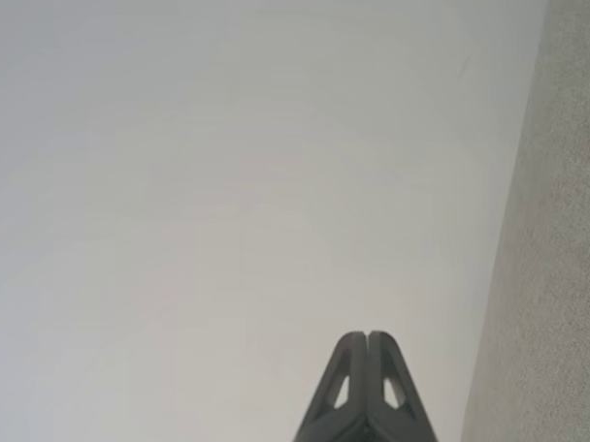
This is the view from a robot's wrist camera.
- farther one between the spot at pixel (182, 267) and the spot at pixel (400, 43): the spot at pixel (182, 267)
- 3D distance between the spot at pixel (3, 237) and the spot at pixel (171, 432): 33.0 centimeters
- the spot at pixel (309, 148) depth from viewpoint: 53.1 centimeters
